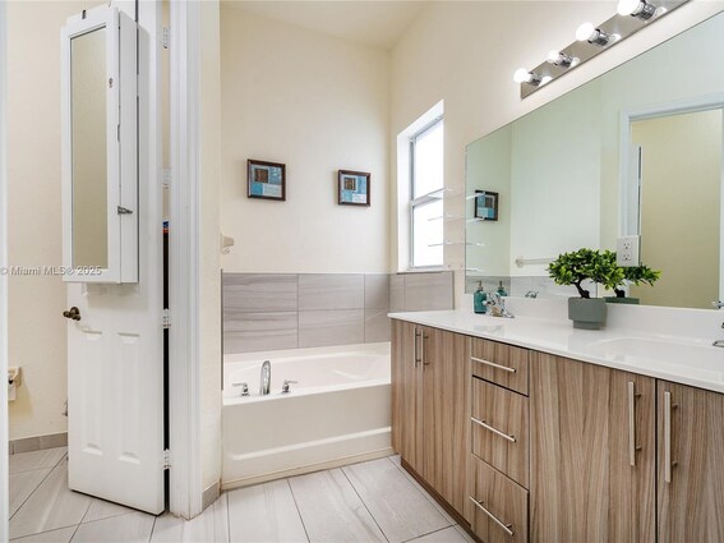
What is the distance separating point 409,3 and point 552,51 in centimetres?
144

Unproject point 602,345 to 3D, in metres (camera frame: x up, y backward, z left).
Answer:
(-0.24, -1.09, -0.76)

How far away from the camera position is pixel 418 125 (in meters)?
2.72

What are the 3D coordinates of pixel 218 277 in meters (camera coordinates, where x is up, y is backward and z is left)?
(-0.03, -1.59, 0.70)

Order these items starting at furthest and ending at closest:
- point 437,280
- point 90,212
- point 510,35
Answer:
1. point 437,280
2. point 510,35
3. point 90,212

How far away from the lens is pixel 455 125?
225 centimetres

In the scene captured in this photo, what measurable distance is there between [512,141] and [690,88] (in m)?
0.74

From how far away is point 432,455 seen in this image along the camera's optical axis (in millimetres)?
1568

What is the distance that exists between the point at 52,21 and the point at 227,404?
246 cm

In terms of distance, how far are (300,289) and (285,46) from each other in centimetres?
196

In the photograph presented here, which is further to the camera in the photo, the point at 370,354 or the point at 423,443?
the point at 370,354

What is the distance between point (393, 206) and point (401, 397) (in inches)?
67.5

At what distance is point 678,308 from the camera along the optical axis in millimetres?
1179

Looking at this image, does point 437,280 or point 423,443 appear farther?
point 437,280

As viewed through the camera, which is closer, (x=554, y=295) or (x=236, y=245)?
(x=554, y=295)

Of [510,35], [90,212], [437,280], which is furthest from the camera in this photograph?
[437,280]

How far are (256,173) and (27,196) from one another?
1.36 m

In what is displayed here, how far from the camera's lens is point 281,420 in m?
1.73

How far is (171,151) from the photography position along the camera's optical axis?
4.68 feet

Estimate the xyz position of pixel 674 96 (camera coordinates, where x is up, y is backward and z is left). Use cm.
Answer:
(61, -121, -109)

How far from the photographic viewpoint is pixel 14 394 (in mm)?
1820

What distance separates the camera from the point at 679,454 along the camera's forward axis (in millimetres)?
739

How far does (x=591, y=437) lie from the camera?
35.8 inches
